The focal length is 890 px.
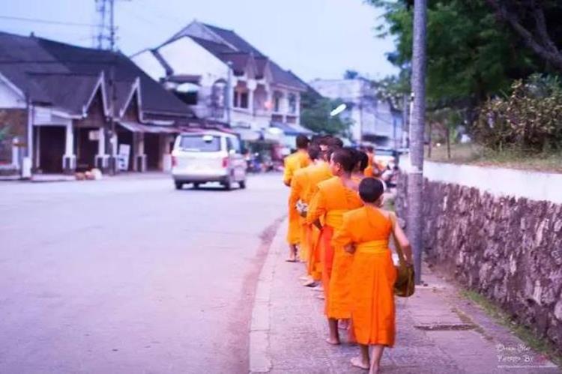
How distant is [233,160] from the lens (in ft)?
101

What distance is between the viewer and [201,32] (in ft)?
224

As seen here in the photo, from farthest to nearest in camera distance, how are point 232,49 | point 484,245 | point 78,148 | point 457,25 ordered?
point 232,49, point 78,148, point 457,25, point 484,245

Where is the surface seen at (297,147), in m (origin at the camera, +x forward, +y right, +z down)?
(12.14, 0.23, -0.54)

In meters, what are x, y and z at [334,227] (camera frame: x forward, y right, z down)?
(7.46, 0.45, 0.34)

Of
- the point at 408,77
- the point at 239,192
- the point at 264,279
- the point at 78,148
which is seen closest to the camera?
the point at 264,279

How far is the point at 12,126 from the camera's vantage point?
40.6 metres

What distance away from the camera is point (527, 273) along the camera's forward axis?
25.0 feet

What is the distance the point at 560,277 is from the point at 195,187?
26.0 metres

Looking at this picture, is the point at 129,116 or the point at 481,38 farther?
the point at 129,116

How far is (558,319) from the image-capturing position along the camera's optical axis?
672cm

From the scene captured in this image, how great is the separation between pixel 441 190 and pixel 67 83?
35665mm

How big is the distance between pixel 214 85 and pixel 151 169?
8.09 meters

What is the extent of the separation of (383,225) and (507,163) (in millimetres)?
3562

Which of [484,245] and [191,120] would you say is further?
[191,120]

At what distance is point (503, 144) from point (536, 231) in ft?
10.6

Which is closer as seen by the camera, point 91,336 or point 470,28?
point 91,336

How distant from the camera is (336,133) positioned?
2581 inches

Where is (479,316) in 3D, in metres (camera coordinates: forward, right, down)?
(8.58, 1.91, 1.25)

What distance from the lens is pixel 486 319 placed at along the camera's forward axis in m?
8.41

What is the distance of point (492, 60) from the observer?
48.8 ft

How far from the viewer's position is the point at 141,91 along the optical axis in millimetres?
53375

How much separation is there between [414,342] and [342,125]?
59.1 meters
